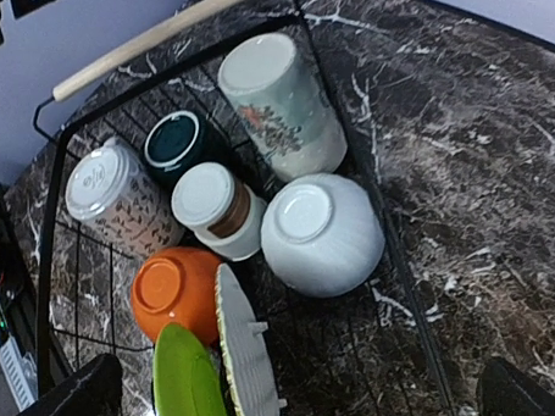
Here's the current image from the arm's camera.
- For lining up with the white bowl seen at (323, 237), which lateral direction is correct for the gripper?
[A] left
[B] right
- B
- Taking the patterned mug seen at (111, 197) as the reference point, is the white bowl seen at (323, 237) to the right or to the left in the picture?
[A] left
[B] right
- B
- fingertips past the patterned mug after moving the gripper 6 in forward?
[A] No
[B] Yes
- A
